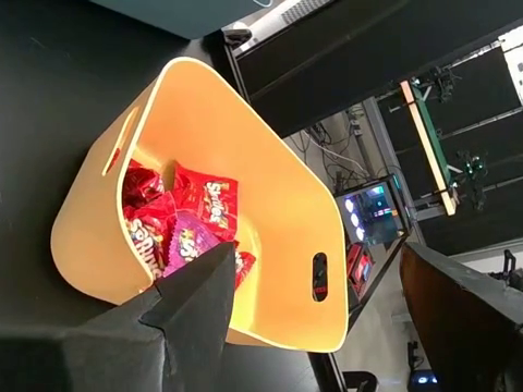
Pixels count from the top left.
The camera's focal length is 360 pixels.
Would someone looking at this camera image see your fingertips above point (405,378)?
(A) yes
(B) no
A
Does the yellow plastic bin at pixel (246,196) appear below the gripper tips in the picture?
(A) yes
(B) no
B
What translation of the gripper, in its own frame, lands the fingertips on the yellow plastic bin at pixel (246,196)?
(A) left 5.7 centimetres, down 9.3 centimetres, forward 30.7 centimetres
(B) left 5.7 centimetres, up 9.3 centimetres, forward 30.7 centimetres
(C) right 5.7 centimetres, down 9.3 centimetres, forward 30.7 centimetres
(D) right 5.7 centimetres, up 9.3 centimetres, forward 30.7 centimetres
A
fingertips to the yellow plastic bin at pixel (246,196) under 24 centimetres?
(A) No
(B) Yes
A
